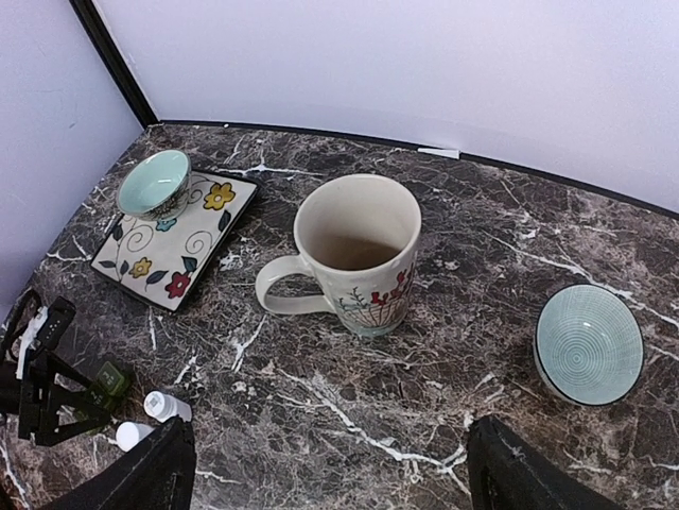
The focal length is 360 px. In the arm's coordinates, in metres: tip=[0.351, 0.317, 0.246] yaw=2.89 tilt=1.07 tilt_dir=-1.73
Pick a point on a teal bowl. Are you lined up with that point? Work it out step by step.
Teal bowl: pixel (588, 347)
Spot straight below the gripper: (376, 466)
Gap right in the image ≈ 0.209 m
Gap up in the image ≈ 0.075 m
Image right, in the arm's axes = (cos(yaw), sin(yaw)) = (cos(2.89), sin(2.89)) = (-0.969, 0.249)
Image up, in the arm's axes = (-sin(yaw), cos(yaw)) = (-0.249, -0.969)
Move = gap right × image right + gap up × image up = 0.209 × (-0.969, 0.249) + 0.075 × (-0.249, -0.969) = (-0.221, -0.021) m
Target = tip + move = (0.351, 0.317) + (-0.221, -0.021) = (0.130, 0.296) m
Distance to move = √((-0.221)² + (-0.021)²) = 0.222 m
Lined up (within 0.02 m)? 0.222 ≥ 0.02, so no
